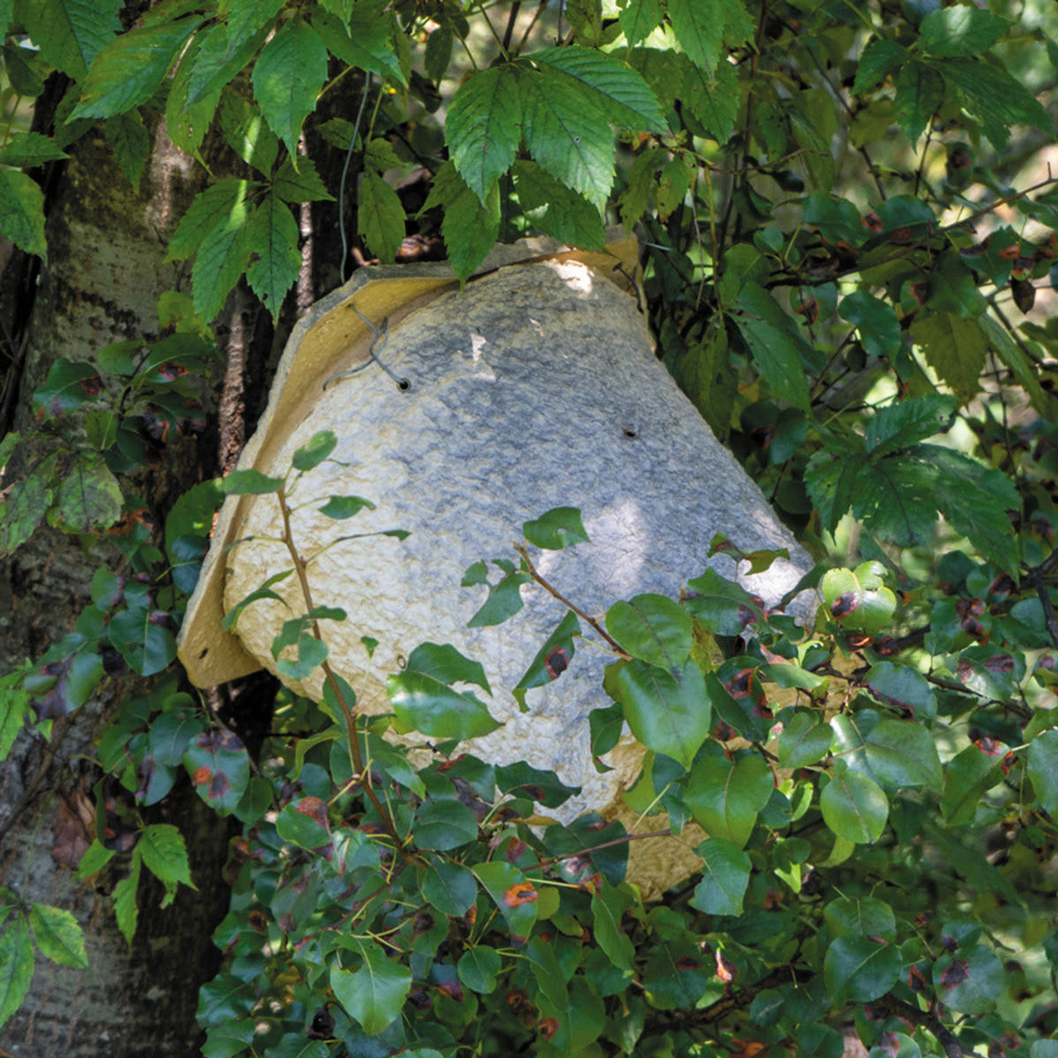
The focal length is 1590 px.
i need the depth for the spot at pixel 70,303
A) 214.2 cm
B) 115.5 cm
B) 115.5 cm
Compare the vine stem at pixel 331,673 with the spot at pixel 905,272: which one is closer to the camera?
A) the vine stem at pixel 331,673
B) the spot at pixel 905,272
A) the vine stem at pixel 331,673
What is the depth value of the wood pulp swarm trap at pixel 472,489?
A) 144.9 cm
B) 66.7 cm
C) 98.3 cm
C) 98.3 cm
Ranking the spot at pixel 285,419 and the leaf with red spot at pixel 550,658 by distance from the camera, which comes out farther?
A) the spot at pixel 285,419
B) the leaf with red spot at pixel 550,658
A) the spot at pixel 285,419
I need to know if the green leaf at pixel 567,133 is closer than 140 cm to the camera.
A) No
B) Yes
B) Yes
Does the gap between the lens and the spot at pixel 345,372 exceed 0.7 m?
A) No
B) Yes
B) Yes
